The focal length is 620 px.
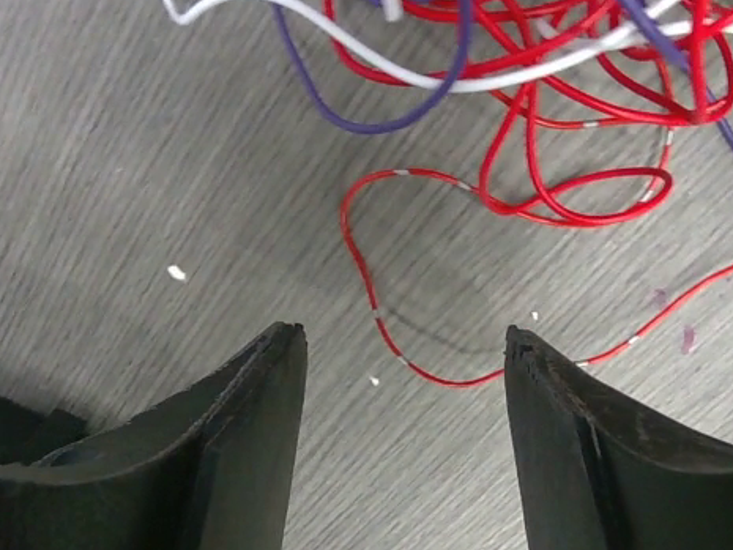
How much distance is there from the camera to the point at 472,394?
178 mm

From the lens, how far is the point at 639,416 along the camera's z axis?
0.283ft

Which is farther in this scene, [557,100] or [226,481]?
[557,100]

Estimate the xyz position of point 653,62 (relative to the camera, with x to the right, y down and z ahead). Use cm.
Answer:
(6.4, -4.8, 13.2)

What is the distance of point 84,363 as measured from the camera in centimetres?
18.7

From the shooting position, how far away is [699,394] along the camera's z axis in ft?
0.56

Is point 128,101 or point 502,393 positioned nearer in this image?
point 128,101

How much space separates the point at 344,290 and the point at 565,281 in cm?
5.8

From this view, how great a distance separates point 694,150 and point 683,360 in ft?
0.20

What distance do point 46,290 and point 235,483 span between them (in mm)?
112

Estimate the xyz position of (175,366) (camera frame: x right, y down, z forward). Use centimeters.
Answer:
(-5.5, 2.6, 18.4)

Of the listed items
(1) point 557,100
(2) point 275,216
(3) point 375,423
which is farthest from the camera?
(3) point 375,423

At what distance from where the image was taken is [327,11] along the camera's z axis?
0.440 feet

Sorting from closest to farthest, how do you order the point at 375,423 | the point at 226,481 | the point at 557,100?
1. the point at 226,481
2. the point at 557,100
3. the point at 375,423

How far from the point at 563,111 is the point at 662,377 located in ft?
0.27

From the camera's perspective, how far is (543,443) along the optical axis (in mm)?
106

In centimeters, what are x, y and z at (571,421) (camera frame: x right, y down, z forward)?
(2.9, 2.1, 8.7)

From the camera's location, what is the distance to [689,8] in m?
0.12

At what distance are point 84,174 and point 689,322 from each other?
6.37 inches

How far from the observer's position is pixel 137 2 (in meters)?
0.14

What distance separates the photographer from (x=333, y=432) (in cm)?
18.9
